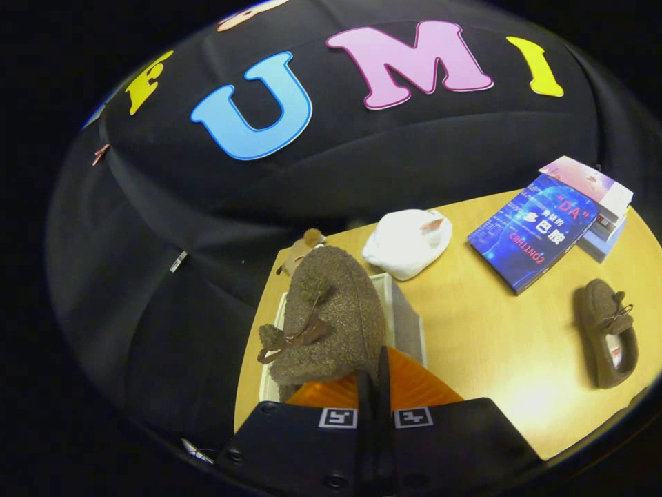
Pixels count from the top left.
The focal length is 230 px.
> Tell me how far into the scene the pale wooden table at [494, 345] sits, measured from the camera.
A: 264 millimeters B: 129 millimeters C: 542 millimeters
A
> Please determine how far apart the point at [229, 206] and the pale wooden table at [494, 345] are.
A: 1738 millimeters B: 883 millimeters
B
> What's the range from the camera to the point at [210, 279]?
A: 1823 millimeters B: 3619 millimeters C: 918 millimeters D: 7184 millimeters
C
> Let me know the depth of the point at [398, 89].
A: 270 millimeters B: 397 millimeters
B
